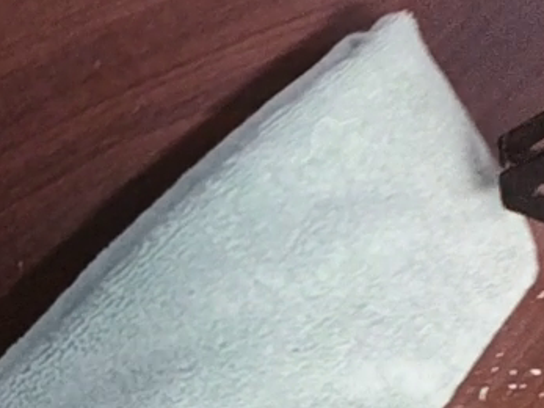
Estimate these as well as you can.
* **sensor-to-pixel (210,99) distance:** 7.0 inches
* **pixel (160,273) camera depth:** 5.6 inches
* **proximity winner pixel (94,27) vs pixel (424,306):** pixel (94,27)
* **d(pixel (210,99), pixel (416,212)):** 3.4 inches
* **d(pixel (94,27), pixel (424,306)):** 6.0 inches
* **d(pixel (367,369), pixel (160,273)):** 3.2 inches
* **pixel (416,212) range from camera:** 7.7 inches
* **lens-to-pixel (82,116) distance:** 6.1 inches
